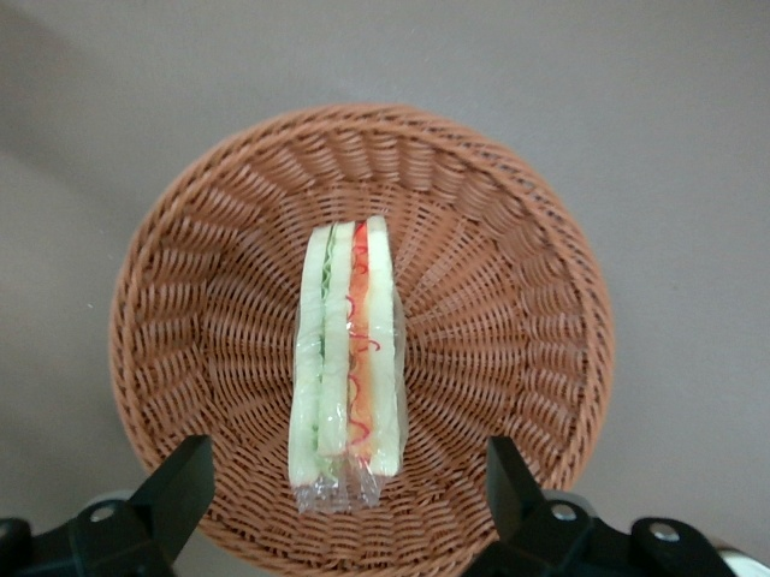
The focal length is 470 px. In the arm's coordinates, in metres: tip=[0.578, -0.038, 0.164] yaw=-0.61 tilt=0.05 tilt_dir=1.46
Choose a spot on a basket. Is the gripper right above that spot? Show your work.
Basket: pixel (516, 239)
Going straight down, the gripper lands at: (363, 396)
Gap right in the picture: about 0.088 m
Gap up in the picture: about 0.069 m
Picture right, in the arm's axes = (cos(yaw), sin(yaw)) = (cos(-0.61), sin(-0.61)) = (0.820, -0.573)
Picture up, in the arm's axes = (-sin(yaw), cos(yaw)) = (0.573, 0.820)
Move = gap right * picture right + gap up * picture up = 0.088 * (0.820, -0.573) + 0.069 * (0.573, 0.820) = (0.112, 0.006) m
Goal = tip + move = (0.578, -0.038) + (0.112, 0.006) = (0.690, -0.032) m
Distance to move = sqrt(0.112^2 + 0.006^2) = 0.112 m
Lined up (within 0.02 m)? 0.112 >= 0.02, so no
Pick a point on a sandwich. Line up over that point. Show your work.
Sandwich: pixel (347, 362)
Going straight down, the gripper lands at: (363, 396)
Gap right in the picture: about -0.008 m
Gap up in the picture: about 0.013 m
Picture right, in the arm's axes = (cos(yaw), sin(yaw)) = (cos(-0.61), sin(-0.61)) = (0.820, -0.573)
Picture up, in the arm's axes = (-sin(yaw), cos(yaw)) = (0.573, 0.820)
Move = gap right * picture right + gap up * picture up = -0.008 * (0.820, -0.573) + 0.013 * (0.573, 0.820) = (0.001, 0.015) m
Goal = tip + move = (0.578, -0.038) + (0.001, 0.015) = (0.579, -0.023) m
Distance to move = sqrt(0.001^2 + 0.015^2) = 0.015 m
Lined up to begin with (within 0.02 m)? 0.015 < 0.02, so yes
